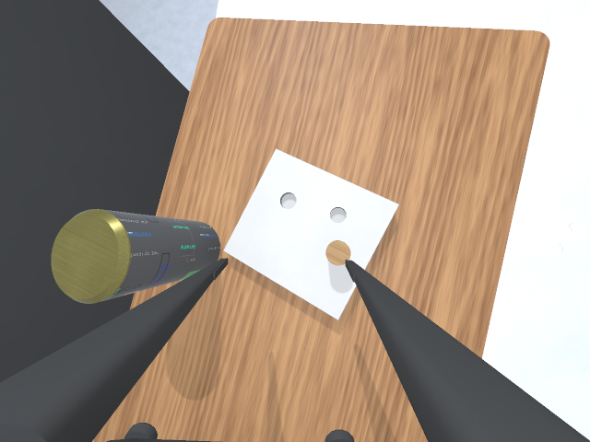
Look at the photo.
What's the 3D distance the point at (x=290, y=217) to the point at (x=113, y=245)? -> 0.144 meters
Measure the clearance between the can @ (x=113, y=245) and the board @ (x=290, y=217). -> 0.013 meters
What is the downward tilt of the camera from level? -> 78 degrees
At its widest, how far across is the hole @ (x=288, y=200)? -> 0.018 meters
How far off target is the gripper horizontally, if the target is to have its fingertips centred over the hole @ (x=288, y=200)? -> 0.059 meters
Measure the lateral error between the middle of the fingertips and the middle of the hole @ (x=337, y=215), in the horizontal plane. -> 0.055 meters
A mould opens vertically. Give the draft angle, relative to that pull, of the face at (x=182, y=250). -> 0 degrees
